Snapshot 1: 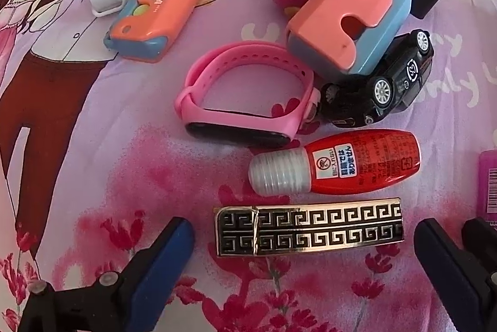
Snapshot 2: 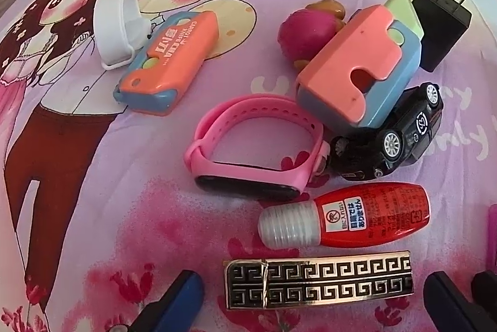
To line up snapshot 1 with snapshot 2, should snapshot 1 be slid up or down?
down
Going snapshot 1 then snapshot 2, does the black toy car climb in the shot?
no
